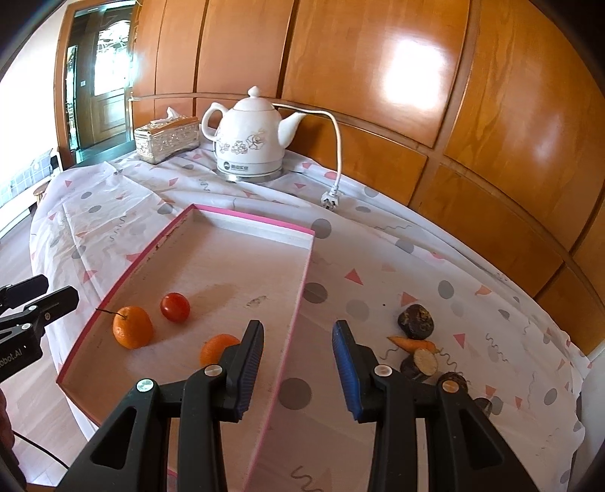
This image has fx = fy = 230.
Prompt: How far are the small carrot at (x=414, y=343) and the silver tissue box at (x=166, y=138) from each other in mm?
Response: 684 mm

Prompt: the camera and the surface at (x=393, y=387) more than 100 mm apart? (yes/no)
Response: No

Prompt: which of the pink-rimmed tray at (x=253, y=218) and the small carrot at (x=414, y=343) does the camera see from farther away
Response: The pink-rimmed tray

Prompt: Relative to the camera, is the surface at (x=202, y=211) nearer than the tomato at (x=174, y=307)? (yes/no)
Response: No

Prompt: The silver tissue box at (x=166, y=138) vs the white electric kettle at (x=251, y=138): how much deeper into the scene is the first in mm?
Response: 90 mm

Prompt: In this picture, how far from the camera is the surface at (x=215, y=74) in mm?
Response: 508 mm

Prompt: How far does the surface at (x=477, y=143) lie from the point of view of this shot in mm?
Response: 283 mm

